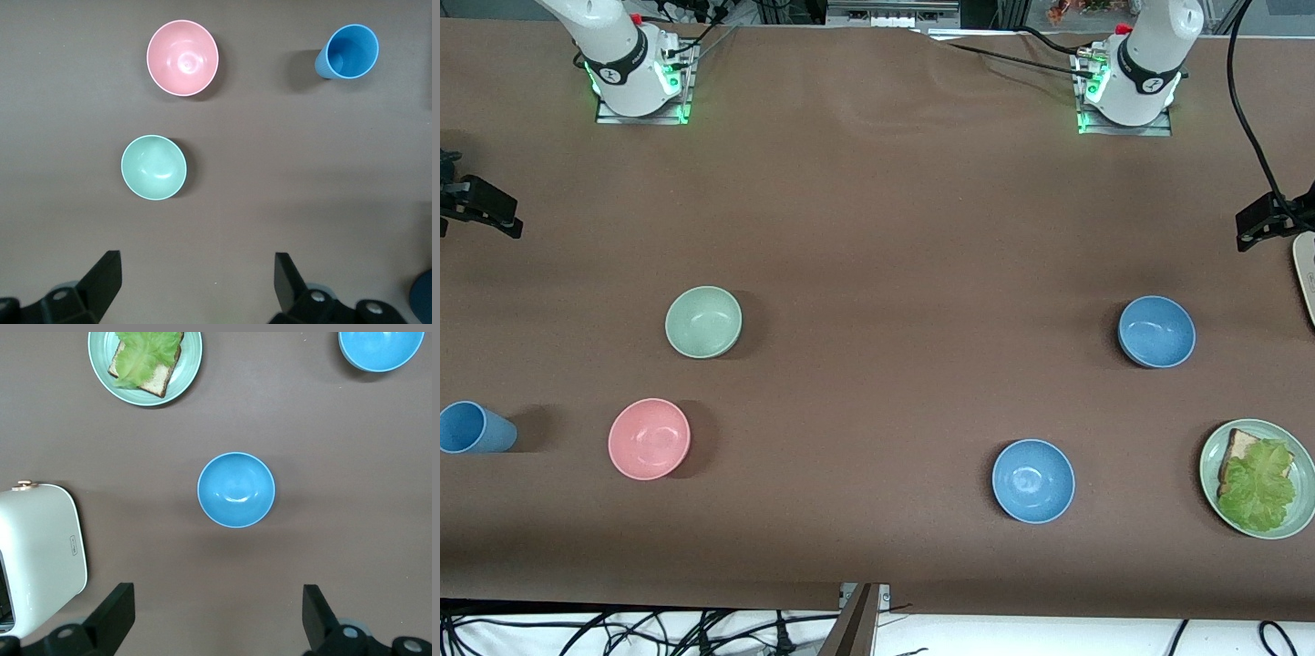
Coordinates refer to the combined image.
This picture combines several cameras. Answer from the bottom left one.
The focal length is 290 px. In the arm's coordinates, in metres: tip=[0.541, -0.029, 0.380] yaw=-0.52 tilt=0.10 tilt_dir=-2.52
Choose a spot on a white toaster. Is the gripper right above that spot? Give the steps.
White toaster: at (37, 554)
Spot straight below the gripper: (241, 479)
Gap right in the picture ≈ -0.319 m
Gap up in the picture ≈ -0.093 m
Picture right, in the arm's axes = (cos(yaw), sin(yaw)) = (cos(-0.52), sin(-0.52)) = (0.868, -0.497)
Picture up, in the arm's axes = (-sin(yaw), cos(yaw)) = (0.497, 0.868)
Move = gap right × picture right + gap up × picture up = -0.319 × (0.868, -0.497) + (-0.093) × (0.497, 0.868) = (-0.323, 0.078) m
New position = tip + move = (0.541, -0.029) + (-0.323, 0.078) = (0.218, 0.049) m
Length of the move = √((-0.323)² + 0.078²) = 0.332 m
Lined up (within 0.02 m)? 0.332 ≥ 0.02, so no
